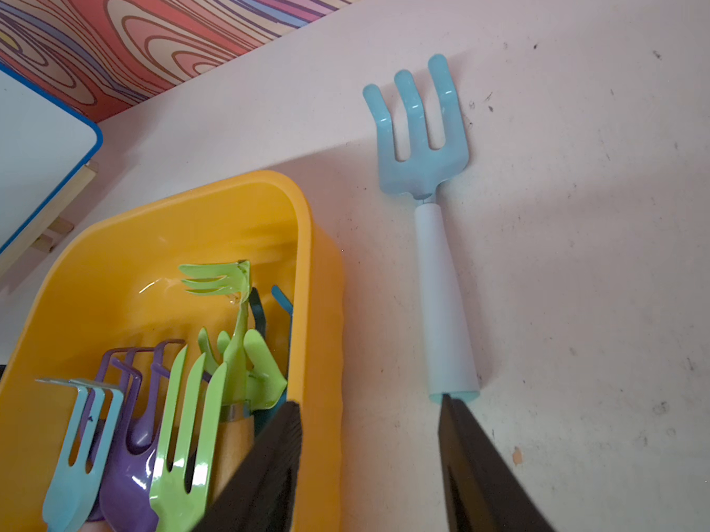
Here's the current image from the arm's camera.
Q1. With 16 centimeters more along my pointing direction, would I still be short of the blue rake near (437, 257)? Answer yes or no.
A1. no

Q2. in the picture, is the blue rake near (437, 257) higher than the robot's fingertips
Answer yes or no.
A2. Yes.

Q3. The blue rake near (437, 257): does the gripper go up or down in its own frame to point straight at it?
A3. Move the gripper down.

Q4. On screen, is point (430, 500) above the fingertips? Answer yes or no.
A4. No.

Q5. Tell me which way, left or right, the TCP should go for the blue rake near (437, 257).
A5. My answer: right.

